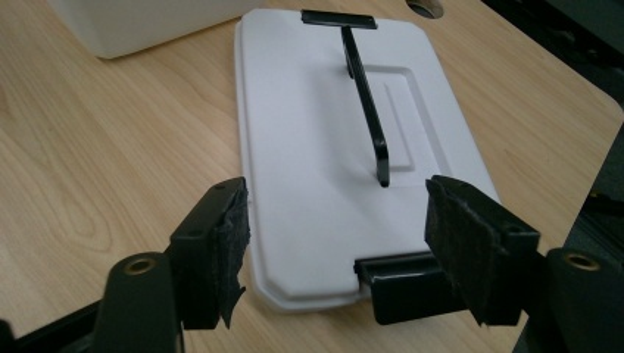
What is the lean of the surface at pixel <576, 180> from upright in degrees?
90°

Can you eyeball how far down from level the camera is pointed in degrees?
60°

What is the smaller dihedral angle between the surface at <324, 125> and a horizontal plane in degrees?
1°

